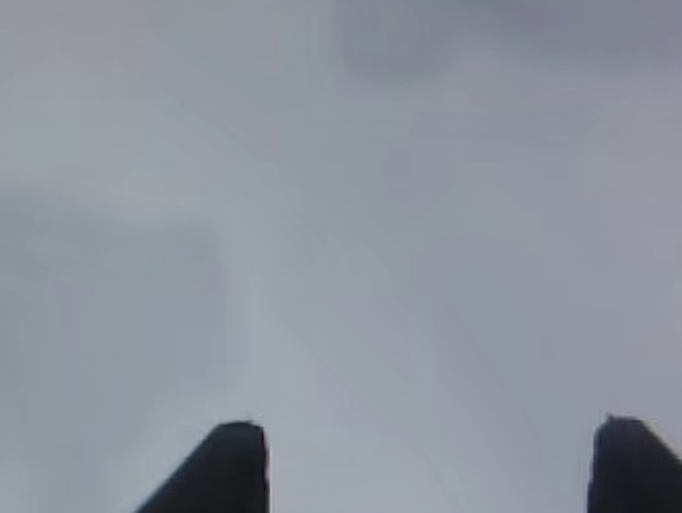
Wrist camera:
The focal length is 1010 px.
The spot at column 660, row 250 appears at a camera distance of 22.3 centimetres.
As far as I can tell, the spot at column 615, row 260 is 22.4 centimetres from the camera.
The distance from the camera to the spot at column 106, row 99 is 22.2 centimetres.
